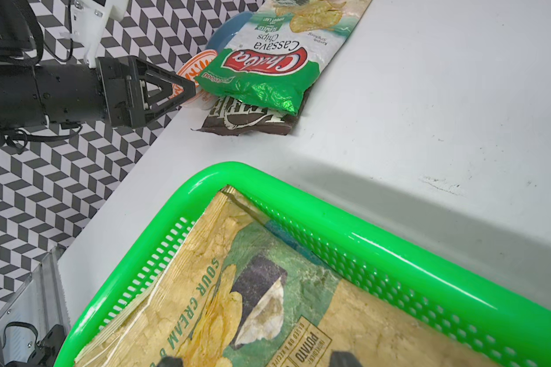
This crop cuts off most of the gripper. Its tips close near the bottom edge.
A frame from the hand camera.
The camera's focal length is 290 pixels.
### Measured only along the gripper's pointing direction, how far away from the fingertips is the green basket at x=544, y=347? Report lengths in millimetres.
18 millimetres

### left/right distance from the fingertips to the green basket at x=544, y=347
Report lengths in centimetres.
12.3 centimetres to the right

